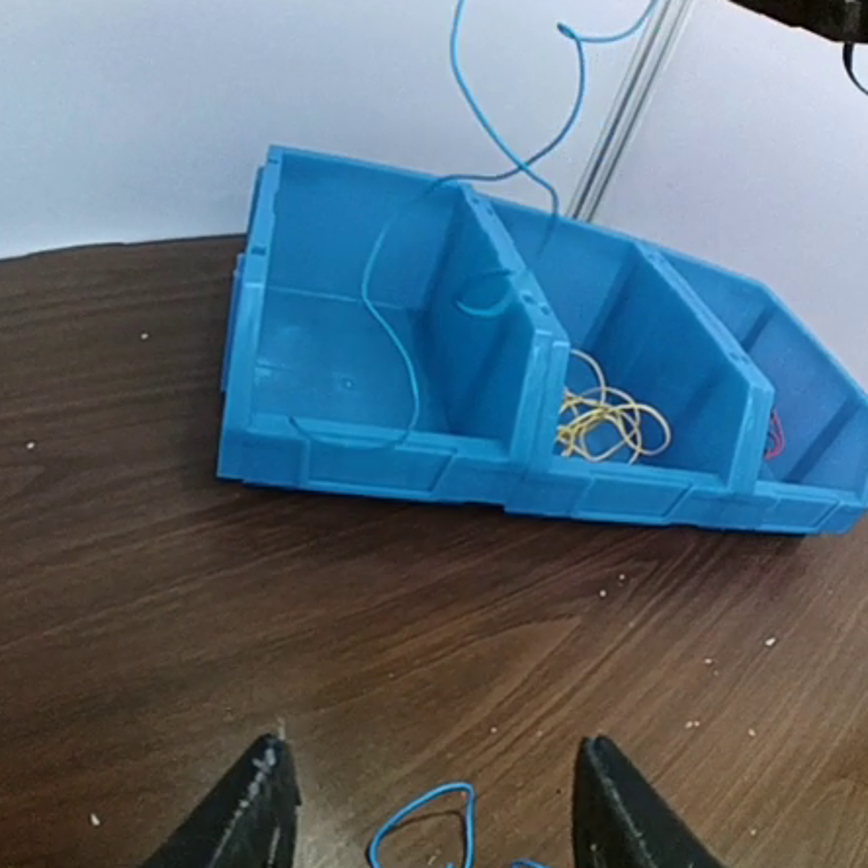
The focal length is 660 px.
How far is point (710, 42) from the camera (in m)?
0.684
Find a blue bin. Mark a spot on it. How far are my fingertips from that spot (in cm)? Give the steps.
Where the fingertips would meet: at (433, 768), depth: about 9.3 cm
Blue bin: at (317, 384), depth: about 41.6 cm
Forward = object depth - fingertip depth = 41.6 - 9.3 = 32.3 cm
Right of the fingertips: about -7.1 cm
Down from the fingertips: about -8.1 cm
Total distance = sqrt(forward^2 + right^2 + down^2) = sqrt(32.3^2 + (-7.1)^2 + (-8.1)^2) = 34.0 cm
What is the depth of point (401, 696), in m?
0.274
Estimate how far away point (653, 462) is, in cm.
44.5
